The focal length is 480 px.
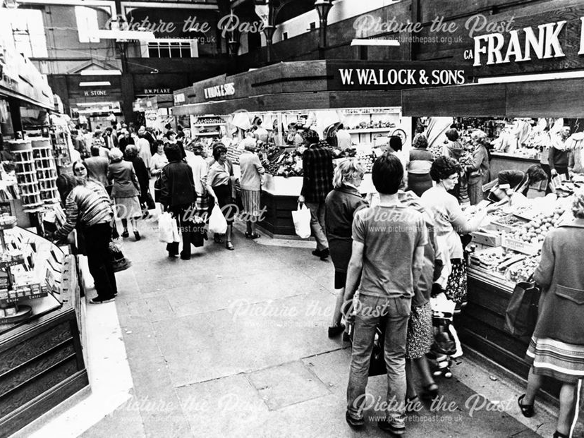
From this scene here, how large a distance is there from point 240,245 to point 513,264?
16.2ft

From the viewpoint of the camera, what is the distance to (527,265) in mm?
3793

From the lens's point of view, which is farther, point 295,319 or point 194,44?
point 194,44

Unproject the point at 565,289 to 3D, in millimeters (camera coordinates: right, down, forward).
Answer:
(1686, 435, 2894)

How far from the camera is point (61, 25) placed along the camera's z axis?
75.5 ft

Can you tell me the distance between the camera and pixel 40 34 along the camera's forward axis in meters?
20.9

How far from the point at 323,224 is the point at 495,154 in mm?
5455

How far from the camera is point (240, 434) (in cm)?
336

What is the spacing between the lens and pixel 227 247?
786 cm

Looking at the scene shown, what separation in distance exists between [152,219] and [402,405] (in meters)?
8.06

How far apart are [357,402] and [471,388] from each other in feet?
3.56

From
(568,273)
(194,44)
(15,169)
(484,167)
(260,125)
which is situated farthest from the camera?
(194,44)

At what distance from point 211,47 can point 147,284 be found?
2188cm

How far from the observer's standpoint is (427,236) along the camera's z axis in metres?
3.22

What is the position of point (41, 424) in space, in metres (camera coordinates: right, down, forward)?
(-1.83, 1.50, 3.58)

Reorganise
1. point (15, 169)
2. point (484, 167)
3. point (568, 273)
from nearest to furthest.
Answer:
point (568, 273) → point (15, 169) → point (484, 167)

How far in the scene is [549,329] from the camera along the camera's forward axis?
3.01m

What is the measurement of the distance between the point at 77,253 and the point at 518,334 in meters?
5.88

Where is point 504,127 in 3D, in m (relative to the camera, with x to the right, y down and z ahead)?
(4.80, -2.07, 10.63)

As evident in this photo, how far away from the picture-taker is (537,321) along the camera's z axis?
316cm

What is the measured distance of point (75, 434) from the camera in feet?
11.4

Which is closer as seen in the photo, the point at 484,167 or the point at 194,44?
the point at 484,167

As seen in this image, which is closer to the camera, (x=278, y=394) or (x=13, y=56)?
(x=278, y=394)
